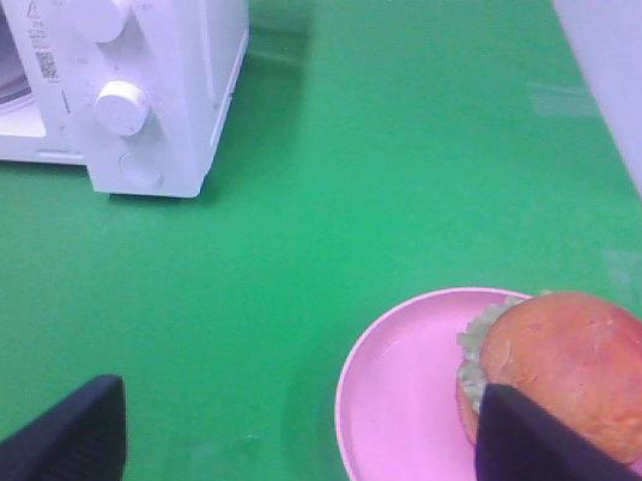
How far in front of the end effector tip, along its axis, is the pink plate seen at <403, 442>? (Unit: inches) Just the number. 8.7
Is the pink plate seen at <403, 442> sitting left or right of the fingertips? right
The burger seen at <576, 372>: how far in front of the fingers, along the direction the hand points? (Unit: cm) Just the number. 17.4
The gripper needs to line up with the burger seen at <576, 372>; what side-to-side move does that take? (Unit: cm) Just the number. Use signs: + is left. -14.6
